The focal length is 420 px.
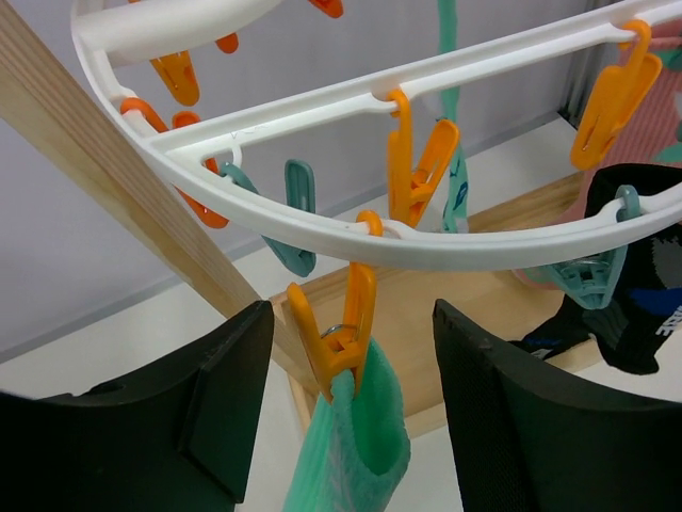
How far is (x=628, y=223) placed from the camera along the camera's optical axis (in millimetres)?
120

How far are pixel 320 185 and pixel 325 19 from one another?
0.259 metres

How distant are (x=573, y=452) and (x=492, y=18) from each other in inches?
25.19

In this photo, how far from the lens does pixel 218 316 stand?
25.97 inches

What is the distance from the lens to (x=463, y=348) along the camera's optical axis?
10.3 cm

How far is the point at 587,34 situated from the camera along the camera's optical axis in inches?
6.55

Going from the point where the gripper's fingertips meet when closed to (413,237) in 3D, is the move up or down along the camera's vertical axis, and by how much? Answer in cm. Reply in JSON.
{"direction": "up", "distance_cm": 2.4}

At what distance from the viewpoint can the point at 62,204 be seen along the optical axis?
0.547 meters

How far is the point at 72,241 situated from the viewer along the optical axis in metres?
0.599

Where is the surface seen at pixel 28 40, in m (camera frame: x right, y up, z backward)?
(-0.136, 0.093, -0.176)

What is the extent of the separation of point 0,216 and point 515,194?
726 mm

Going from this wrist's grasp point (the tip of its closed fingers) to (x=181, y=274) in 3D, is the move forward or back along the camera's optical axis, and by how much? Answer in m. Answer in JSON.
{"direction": "forward", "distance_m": 0.127}

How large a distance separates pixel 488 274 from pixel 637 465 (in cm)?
57.4

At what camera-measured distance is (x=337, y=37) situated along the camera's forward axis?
50.8 centimetres

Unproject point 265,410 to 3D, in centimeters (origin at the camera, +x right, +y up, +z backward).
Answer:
(-11.0, -20.9, -56.6)

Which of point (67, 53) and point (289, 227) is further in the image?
point (67, 53)

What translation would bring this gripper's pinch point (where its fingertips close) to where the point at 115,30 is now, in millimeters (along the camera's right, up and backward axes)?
(-87, 104, -5)

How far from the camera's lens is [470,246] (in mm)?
112

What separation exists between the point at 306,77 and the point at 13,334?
65.1cm

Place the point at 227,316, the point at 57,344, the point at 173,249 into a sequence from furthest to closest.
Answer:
the point at 57,344, the point at 227,316, the point at 173,249

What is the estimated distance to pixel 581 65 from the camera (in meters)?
0.671

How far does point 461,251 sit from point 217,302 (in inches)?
9.54

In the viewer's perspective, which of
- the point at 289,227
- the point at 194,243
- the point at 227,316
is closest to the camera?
the point at 289,227

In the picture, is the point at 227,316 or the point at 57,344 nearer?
the point at 227,316

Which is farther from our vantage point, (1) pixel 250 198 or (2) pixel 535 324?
(2) pixel 535 324

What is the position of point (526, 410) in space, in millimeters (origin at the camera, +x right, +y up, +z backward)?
(28, -24, -65)

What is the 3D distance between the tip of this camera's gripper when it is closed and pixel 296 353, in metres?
0.338
